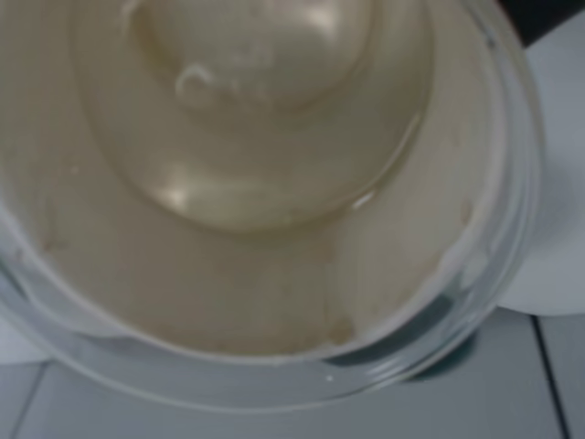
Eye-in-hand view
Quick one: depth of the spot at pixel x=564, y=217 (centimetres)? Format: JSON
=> {"answer_cm": 25.2}
